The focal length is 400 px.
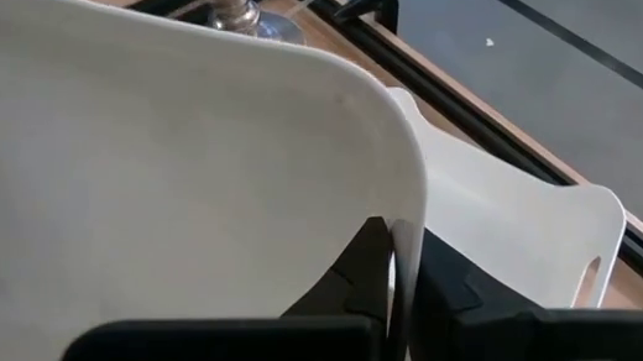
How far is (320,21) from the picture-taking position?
1.539 feet

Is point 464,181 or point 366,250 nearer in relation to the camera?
point 366,250

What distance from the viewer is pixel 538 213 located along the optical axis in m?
0.302

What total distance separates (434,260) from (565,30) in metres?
1.969

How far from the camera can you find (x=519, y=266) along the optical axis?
0.980 feet

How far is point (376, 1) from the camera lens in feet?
1.453

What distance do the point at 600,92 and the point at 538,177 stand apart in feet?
4.792

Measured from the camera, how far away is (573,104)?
1.419m

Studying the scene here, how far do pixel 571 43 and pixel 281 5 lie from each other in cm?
159.8

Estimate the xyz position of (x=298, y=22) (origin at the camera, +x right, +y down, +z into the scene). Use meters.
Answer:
(-0.026, -0.186, 0.468)

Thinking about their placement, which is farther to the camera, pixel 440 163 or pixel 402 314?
pixel 440 163

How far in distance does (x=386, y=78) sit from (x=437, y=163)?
13.7cm

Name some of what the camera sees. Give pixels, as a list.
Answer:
- white basket (136, 177)

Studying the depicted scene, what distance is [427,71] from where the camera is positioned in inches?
16.13

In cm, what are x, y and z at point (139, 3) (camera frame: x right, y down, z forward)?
(-21.6, -21.2, 48.3)

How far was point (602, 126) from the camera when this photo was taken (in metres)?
1.361

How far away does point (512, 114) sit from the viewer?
1.403 m

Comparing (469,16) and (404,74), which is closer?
(404,74)
